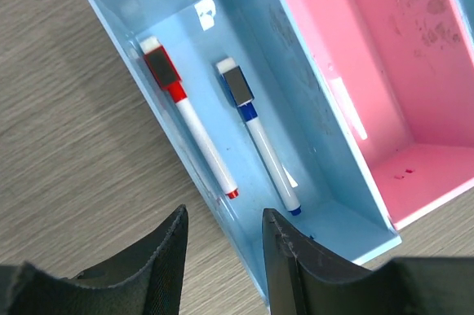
is the end light blue tray at column 207, row 20 on the gripper's right side
Answer yes or no. no
How far ahead of the fingertips, in the direction they point, is the end light blue tray at column 207, row 20? Use inches. 4.8
What forward distance along the approach axis separates the fingertips from the pink tray at column 389, row 41? Use inches. 4.3
Euclidean distance, fingertips → the blue-capped marker at column 229, row 70? Use inches. 3.7
The pink tray at column 389, row 41 left of the gripper? Answer yes or no. no
